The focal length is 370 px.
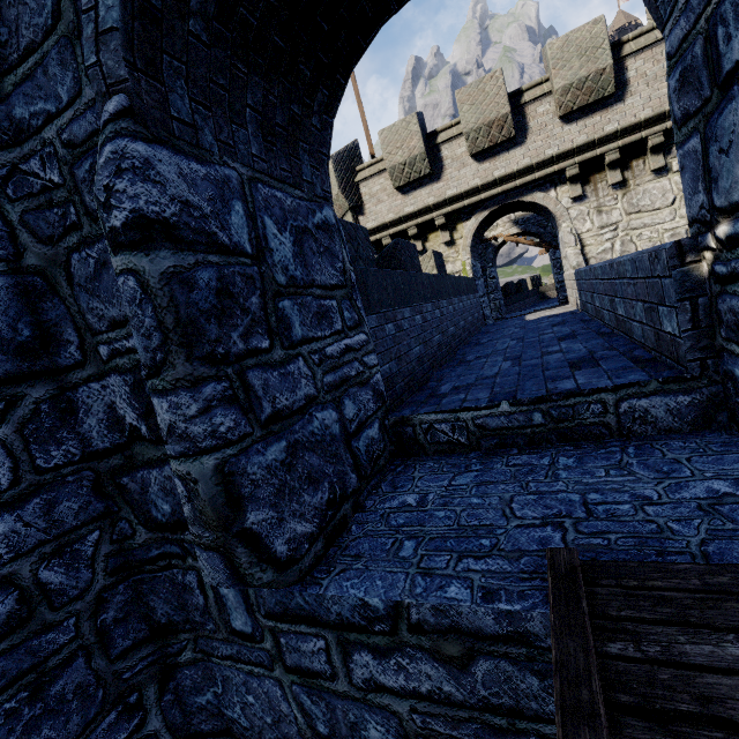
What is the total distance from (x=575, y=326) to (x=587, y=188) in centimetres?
656

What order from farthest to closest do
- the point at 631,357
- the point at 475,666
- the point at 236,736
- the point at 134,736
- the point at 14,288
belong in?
the point at 631,357 > the point at 236,736 > the point at 134,736 > the point at 14,288 > the point at 475,666

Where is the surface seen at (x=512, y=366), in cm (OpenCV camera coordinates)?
(190, -4, 493)

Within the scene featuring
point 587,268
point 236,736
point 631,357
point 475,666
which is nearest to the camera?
point 475,666

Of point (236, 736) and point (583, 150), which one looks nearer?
point (236, 736)

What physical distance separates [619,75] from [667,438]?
38.2ft

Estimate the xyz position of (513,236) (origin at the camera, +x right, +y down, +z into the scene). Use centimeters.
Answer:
(771, -716, 1983)

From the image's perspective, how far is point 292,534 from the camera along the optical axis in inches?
93.1

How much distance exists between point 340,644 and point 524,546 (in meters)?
1.29

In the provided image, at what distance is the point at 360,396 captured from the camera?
355 cm

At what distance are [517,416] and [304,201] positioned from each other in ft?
9.06

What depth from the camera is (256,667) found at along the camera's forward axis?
268 centimetres

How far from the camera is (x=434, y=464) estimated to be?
363 cm

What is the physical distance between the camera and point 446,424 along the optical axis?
3.73 metres

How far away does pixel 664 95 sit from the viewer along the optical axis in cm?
956

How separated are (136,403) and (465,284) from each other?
9.63m

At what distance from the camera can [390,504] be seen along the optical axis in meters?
3.11

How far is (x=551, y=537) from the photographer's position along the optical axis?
7.22 ft

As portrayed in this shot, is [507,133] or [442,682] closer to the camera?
[442,682]

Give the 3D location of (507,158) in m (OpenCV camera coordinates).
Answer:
(4.19, -6.40, 11.23)

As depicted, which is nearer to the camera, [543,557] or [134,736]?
[543,557]

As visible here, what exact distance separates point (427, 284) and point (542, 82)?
8.54 metres

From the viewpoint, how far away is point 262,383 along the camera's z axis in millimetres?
2383
